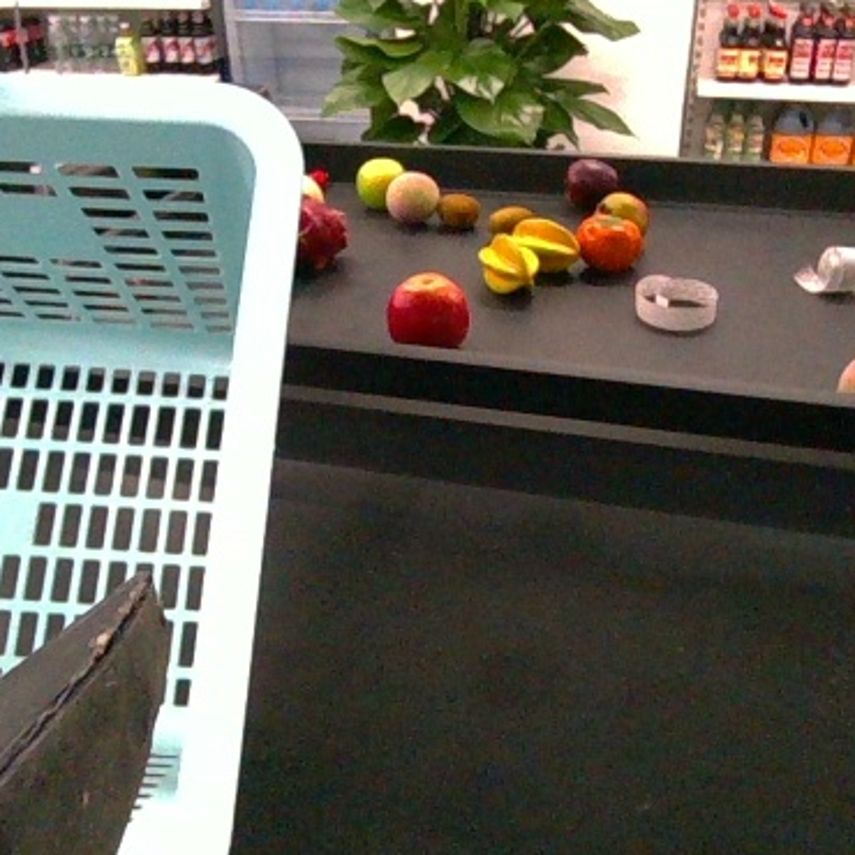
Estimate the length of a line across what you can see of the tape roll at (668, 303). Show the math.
Real size ~ 9.5 cm
Edges: (636, 303), (717, 303)
Apparent size = 717 - 636 = 81 px
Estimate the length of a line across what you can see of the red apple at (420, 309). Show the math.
Real size ~ 9.0 cm
Edges: (387, 309), (467, 309)
Apparent size = 467 - 387 = 80 px
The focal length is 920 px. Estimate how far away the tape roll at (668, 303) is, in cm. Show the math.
Depth = focal length * real size / apparent size = 920 * 9.5 / 81 = 107.9 cm
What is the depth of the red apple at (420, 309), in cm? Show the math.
Depth = focal length * real size / apparent size = 920 * 9.0 / 80 = 103.5 cm
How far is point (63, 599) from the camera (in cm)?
48.0
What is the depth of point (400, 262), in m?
1.254
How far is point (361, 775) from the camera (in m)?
0.568
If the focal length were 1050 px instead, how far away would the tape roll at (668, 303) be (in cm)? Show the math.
Depth = focal length * real size / apparent size = 1050 * 9.5 / 81 = 123.1 cm
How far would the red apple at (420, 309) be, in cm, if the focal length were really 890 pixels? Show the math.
Depth = focal length * real size / apparent size = 890 * 9.0 / 80 = 100.1 cm
